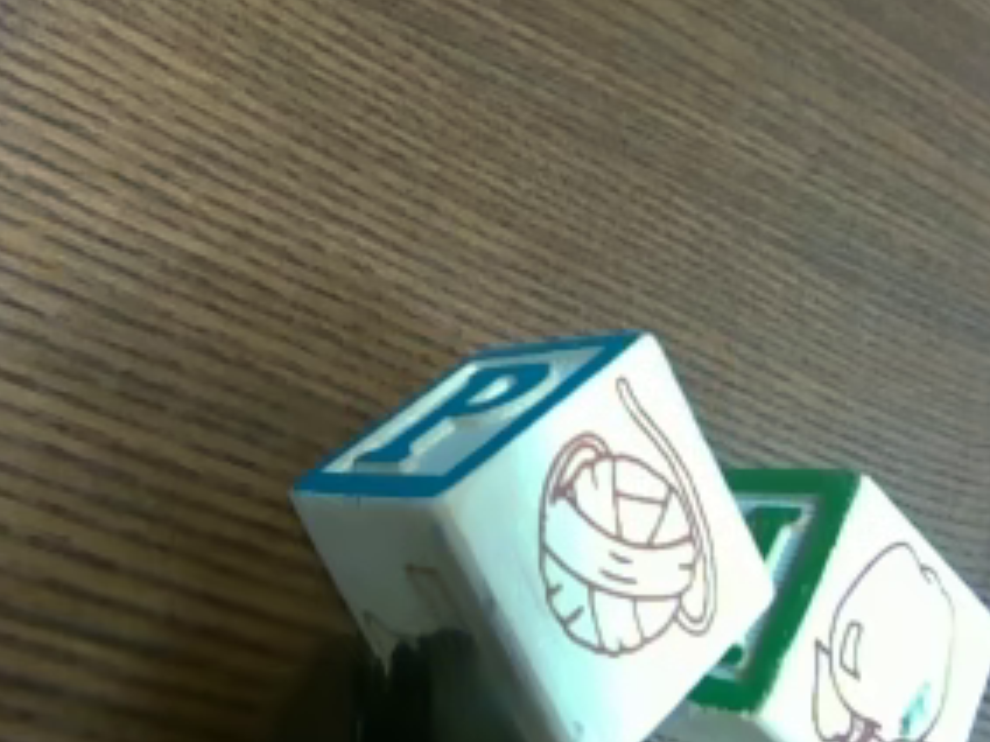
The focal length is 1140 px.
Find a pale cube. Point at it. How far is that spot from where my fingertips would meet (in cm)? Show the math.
Where the fingertips would meet: at (389, 693), depth ≈ 9.5 cm
Pale cube: at (519, 516), depth ≈ 9.6 cm
Forward = object depth - fingertip depth = 9.6 - 9.5 = 0.1 cm
Right of the fingertips ≈ 1.1 cm
Down from the fingertips ≈ -1.5 cm
Distance = √(forward² + right² + down²) = √(0.1² + 1.1² + (-1.5)²) = 1.9 cm
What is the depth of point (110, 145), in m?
0.112
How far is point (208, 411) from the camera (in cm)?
11.4
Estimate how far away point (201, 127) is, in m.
0.117
